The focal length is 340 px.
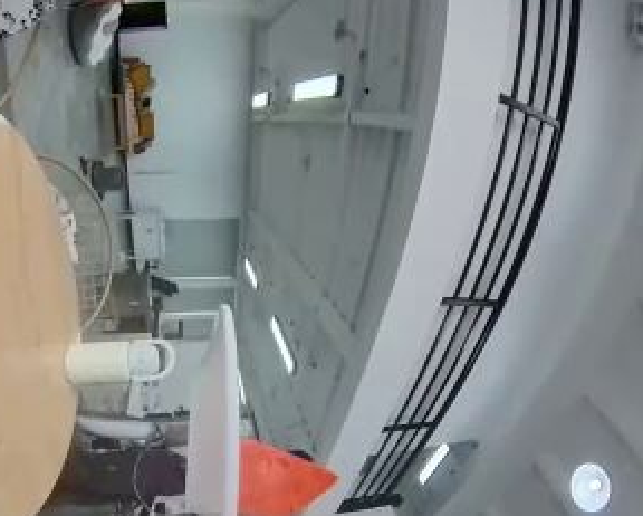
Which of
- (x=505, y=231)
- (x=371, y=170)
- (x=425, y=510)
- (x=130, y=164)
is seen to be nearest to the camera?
(x=505, y=231)

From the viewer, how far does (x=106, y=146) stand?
4598 mm

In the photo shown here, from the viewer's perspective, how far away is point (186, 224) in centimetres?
660.8

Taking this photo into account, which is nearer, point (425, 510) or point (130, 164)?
point (425, 510)

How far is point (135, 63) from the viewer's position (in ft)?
16.889

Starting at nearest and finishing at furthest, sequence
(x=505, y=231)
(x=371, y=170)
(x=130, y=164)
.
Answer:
(x=505, y=231), (x=371, y=170), (x=130, y=164)

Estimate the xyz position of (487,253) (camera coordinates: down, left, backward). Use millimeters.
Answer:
(-73, -1306, -2747)

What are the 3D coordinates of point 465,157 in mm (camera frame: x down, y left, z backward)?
(-624, -884, -2165)

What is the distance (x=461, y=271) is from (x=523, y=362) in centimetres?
183.9

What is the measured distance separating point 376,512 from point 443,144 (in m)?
4.054

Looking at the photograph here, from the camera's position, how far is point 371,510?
11.885ft

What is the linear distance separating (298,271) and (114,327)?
2.657 m

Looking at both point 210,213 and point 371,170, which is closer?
point 371,170

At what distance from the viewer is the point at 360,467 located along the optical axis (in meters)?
3.142

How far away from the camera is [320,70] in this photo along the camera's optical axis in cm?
399.2

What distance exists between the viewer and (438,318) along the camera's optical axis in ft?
9.311

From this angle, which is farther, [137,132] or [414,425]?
[137,132]

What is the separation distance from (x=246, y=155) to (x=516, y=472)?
23.196ft

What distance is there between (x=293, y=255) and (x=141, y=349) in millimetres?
4165

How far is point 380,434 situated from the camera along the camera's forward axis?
10.621 ft

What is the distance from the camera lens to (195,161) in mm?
6290

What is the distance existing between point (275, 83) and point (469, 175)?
4.142 meters

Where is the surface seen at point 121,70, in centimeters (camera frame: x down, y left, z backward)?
(-332.7, 300.4, -487.3)
